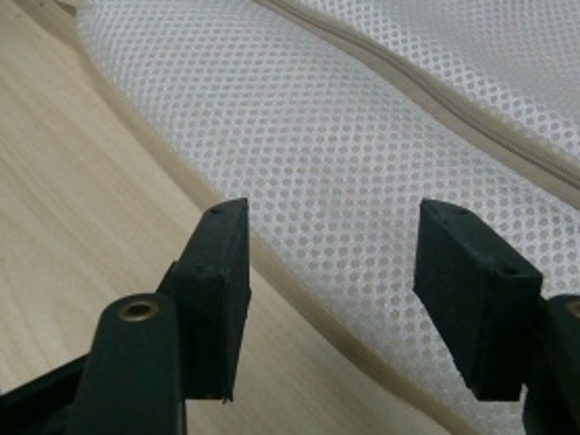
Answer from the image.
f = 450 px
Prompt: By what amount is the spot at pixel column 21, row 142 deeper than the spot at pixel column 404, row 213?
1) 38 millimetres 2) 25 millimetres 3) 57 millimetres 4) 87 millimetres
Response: 2)

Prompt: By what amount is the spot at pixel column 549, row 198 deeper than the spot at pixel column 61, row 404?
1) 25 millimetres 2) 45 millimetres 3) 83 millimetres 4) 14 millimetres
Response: 3)

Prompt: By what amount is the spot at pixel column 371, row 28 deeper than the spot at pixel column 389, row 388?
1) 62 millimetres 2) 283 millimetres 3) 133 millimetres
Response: 1)

